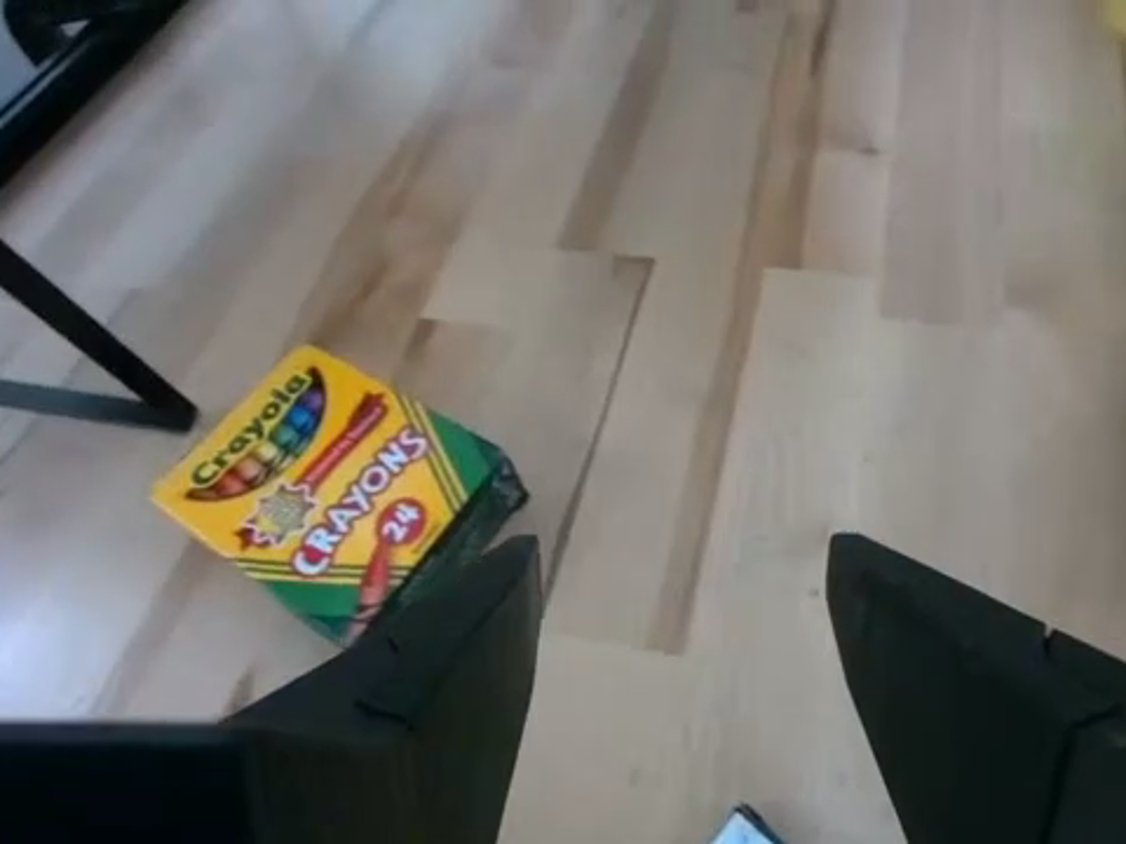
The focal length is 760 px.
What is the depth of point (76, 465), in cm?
28.7
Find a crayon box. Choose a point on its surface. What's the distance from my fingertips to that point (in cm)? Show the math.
Where the fingertips would meet: at (689, 562), depth ≈ 11.0 cm
Crayon box: at (338, 488), depth ≈ 23.2 cm
Forward = object depth - fingertip depth = 23.2 - 11.0 = 12.2 cm
Right of the fingertips ≈ -9.6 cm
Down from the fingertips ≈ -0.1 cm
Straight-line distance = √(forward² + right² + down²) = √(12.2² + (-9.6)² + (-0.1)²) = 15.5 cm
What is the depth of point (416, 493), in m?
0.226
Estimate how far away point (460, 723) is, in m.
0.069
